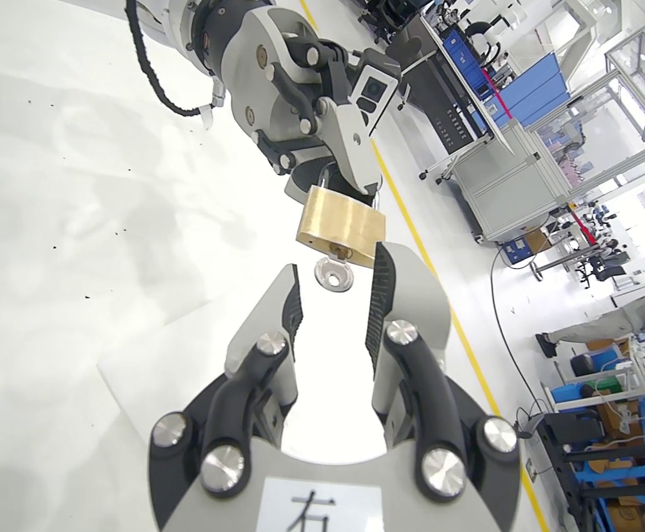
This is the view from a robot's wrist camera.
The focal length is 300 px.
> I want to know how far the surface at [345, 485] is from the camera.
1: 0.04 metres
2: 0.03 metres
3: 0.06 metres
3
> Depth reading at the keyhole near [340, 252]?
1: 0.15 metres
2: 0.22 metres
1
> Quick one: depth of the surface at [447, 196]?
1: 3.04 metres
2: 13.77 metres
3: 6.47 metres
1
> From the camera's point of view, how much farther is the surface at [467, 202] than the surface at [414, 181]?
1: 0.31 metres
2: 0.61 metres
2
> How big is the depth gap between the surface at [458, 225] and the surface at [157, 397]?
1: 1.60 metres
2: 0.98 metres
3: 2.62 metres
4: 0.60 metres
3
